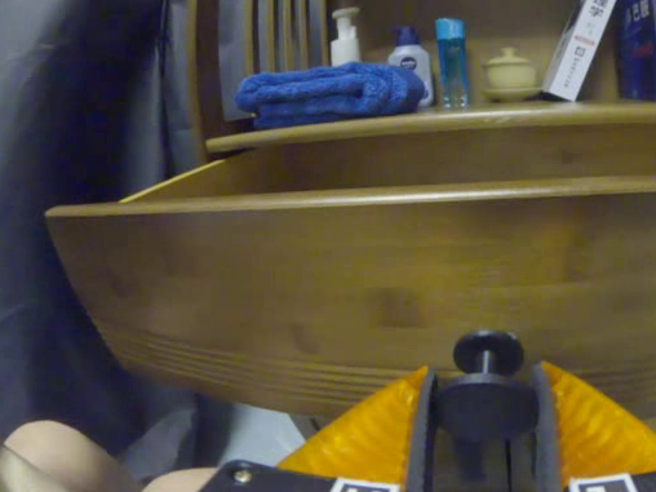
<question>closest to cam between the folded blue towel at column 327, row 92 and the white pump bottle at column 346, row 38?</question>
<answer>folded blue towel</answer>
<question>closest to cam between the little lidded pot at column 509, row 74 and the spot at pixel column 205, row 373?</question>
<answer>spot at pixel column 205, row 373</answer>
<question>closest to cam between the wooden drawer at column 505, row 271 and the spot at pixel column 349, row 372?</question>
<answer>wooden drawer at column 505, row 271</answer>
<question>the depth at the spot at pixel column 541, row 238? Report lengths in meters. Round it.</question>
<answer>0.13</answer>
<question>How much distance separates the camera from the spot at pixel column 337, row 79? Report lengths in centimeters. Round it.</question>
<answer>37</answer>
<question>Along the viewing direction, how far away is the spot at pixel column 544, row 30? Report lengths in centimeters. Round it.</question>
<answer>50</answer>
